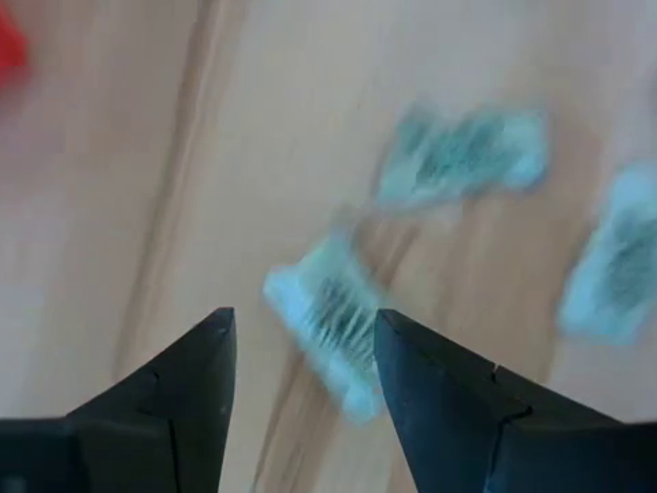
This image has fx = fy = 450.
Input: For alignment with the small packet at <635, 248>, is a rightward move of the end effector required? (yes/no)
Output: Yes
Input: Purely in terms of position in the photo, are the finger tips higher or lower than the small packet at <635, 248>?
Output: Lower
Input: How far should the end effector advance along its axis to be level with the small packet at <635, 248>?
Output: 0.041 m
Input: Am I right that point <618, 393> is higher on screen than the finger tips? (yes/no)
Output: No
